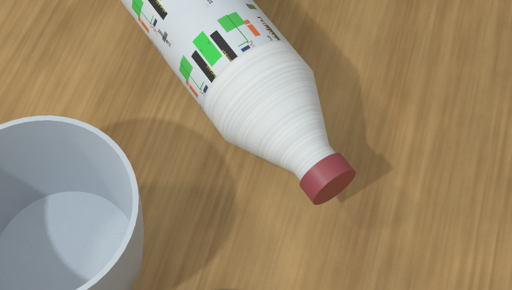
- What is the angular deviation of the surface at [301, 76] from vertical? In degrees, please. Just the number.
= 47
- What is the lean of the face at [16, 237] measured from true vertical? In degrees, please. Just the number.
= 90
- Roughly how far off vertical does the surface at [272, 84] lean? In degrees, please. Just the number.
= 64
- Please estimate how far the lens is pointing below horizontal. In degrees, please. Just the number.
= 62
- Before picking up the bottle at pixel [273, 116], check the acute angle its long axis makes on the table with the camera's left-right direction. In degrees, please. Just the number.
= 56
